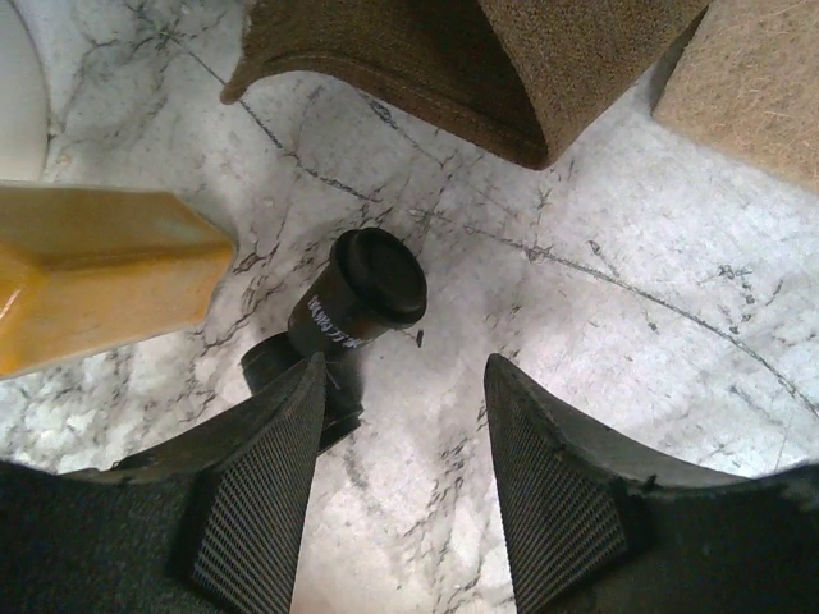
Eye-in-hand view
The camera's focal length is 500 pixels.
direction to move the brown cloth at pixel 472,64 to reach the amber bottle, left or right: left
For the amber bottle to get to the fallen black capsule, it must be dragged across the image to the right.
